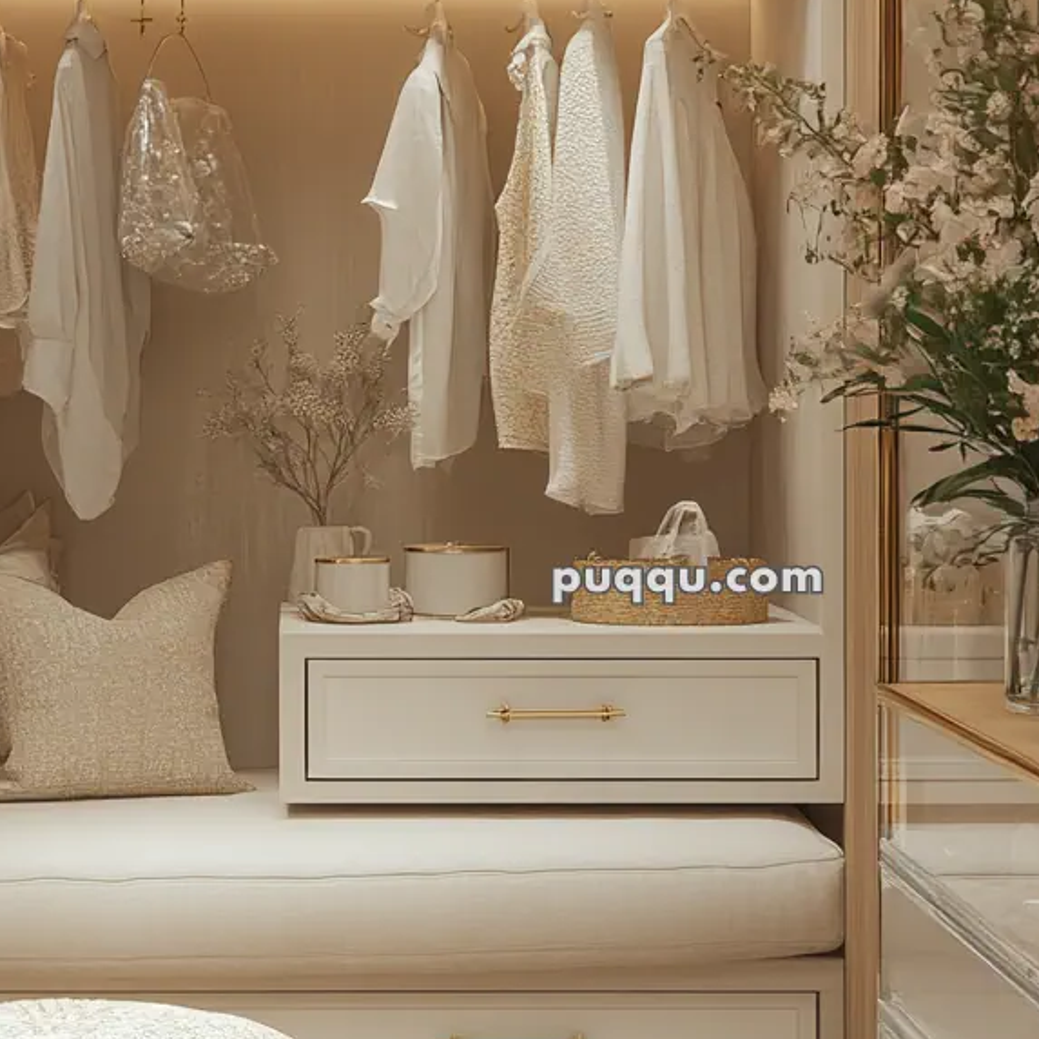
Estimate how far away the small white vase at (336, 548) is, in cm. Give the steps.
Edge pixels: (292, 559), (373, 559)
Real span ~ 13.8 cm
Span in the image = 373 - 292 = 81 px
Focal length ~ 2420 px
Distance = focal length * real span / span in the image = 2420 * 13.8 / 81 = 412.3 cm
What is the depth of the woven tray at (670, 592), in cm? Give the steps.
Edge pixels: (571, 592), (768, 592)
Real span ~ 31.6 cm
Span in the image = 768 - 571 = 197 px
Distance = focal length * real span / span in the image = 2420 * 31.6 / 197 = 388.2 cm
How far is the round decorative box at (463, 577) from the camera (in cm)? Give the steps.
Edge pixels: (404, 580), (508, 580)
Real span ~ 17.1 cm
Span in the image = 508 - 404 = 104 px
Distance = focal length * real span / span in the image = 2420 * 17.1 / 104 = 397.9 cm
